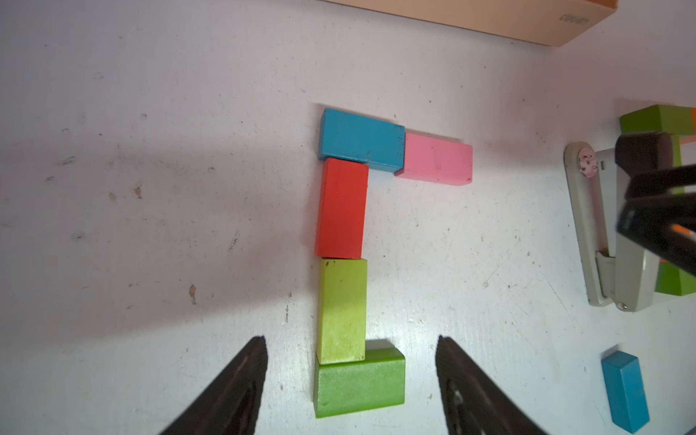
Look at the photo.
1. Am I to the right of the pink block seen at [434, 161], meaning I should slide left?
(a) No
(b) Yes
(a) No
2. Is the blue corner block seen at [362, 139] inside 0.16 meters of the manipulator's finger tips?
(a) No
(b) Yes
(b) Yes
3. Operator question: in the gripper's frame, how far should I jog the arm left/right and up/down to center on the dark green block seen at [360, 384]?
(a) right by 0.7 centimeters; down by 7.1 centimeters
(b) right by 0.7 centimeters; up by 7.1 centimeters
(a) right by 0.7 centimeters; down by 7.1 centimeters
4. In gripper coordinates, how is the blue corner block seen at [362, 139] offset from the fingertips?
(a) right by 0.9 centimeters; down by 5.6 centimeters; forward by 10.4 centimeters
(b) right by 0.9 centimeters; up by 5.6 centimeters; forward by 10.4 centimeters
(b) right by 0.9 centimeters; up by 5.6 centimeters; forward by 10.4 centimeters
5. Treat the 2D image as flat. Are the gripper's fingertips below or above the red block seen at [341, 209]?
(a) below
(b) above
(a) below
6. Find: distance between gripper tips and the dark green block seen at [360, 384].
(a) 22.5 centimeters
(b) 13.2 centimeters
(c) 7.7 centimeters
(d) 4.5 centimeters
(c) 7.7 centimeters
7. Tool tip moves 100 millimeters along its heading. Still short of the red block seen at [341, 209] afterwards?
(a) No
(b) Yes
(a) No
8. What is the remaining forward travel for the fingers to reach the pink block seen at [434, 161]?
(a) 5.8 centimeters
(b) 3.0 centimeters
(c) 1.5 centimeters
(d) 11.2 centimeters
(d) 11.2 centimeters
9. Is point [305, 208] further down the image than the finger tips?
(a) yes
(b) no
(b) no
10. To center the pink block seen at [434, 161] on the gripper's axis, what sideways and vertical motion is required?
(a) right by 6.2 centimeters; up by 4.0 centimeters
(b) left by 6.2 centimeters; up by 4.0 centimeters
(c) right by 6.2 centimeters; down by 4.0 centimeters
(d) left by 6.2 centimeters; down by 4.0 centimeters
(a) right by 6.2 centimeters; up by 4.0 centimeters
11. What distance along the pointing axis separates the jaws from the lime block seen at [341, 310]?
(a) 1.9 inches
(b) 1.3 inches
(a) 1.9 inches
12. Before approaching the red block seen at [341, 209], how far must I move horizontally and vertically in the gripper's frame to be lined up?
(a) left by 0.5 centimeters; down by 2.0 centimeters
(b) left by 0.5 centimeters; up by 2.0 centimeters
(b) left by 0.5 centimeters; up by 2.0 centimeters
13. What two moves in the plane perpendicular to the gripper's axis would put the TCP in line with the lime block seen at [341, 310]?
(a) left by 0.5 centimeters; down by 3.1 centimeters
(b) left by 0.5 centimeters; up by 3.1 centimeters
(a) left by 0.5 centimeters; down by 3.1 centimeters
